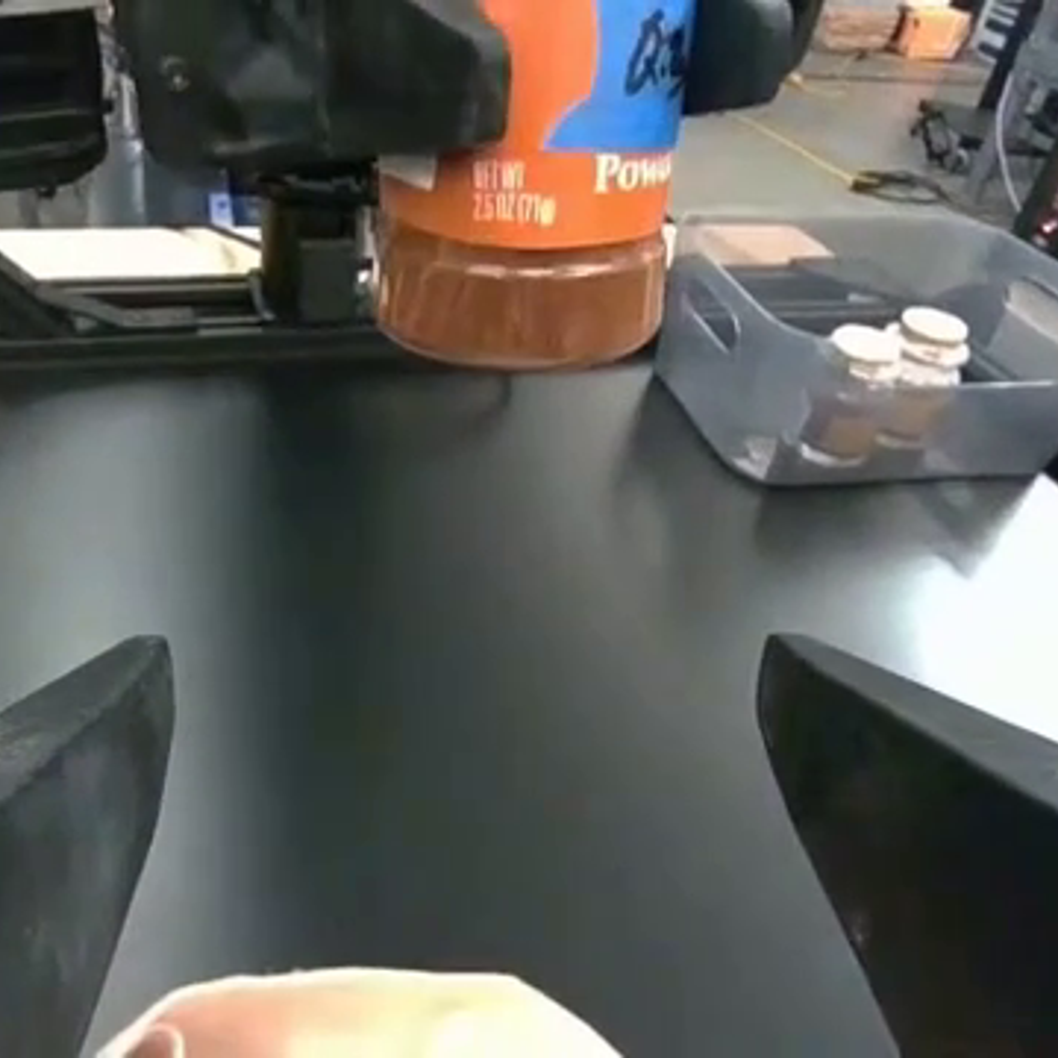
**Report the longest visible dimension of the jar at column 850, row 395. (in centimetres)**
6.7 cm

